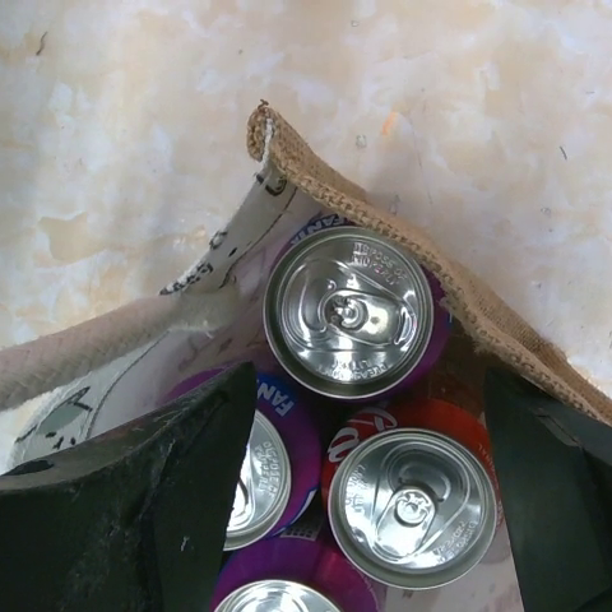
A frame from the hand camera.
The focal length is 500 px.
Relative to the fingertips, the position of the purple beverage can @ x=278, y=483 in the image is lower.
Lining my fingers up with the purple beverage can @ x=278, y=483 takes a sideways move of 3.1 centimetres left.
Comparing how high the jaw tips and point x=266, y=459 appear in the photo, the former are higher.
